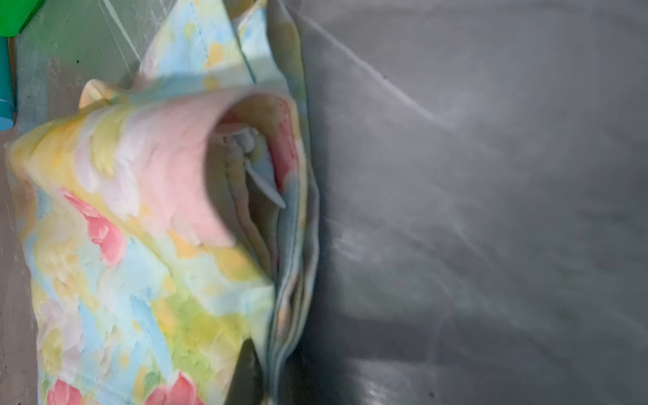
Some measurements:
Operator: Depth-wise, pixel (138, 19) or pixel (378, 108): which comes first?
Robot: pixel (378, 108)
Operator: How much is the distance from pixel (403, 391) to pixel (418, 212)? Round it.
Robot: approximately 4 centimeters
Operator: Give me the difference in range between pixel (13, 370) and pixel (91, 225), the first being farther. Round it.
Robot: approximately 16 centimeters
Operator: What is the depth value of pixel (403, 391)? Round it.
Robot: approximately 9 centimeters
